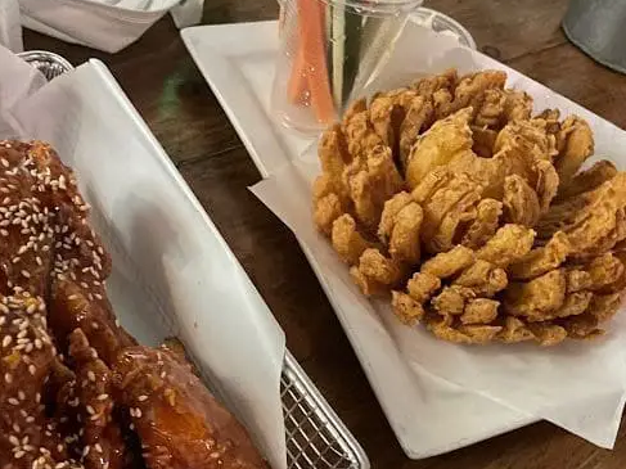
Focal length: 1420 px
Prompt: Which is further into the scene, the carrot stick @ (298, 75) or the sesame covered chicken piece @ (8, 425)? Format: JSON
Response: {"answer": "carrot stick"}

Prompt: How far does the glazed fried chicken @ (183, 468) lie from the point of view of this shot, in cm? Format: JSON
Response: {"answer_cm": 53.5}

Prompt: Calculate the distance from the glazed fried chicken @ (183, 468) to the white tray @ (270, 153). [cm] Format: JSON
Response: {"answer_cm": 23.3}

